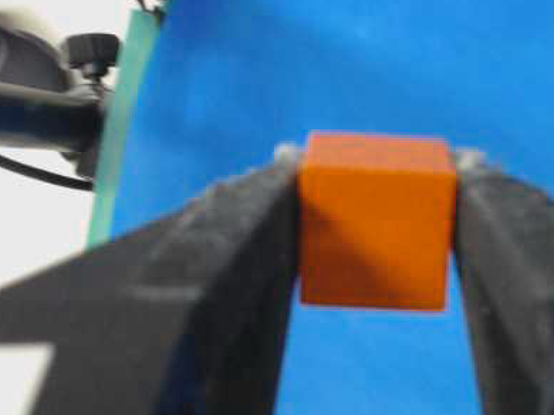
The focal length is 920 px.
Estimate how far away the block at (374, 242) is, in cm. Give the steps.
Actual size ≈ 2.9 cm
Edges: (371, 309), (379, 136)
Apparent size = √((379 − 371)² + (309 − 136)²) = 173 px
Depth = focal length × actual size / apparent size = 920 × 2.9 / 173 = 15.4 cm
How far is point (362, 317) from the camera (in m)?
0.38
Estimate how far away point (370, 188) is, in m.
0.14
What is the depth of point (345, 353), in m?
0.38
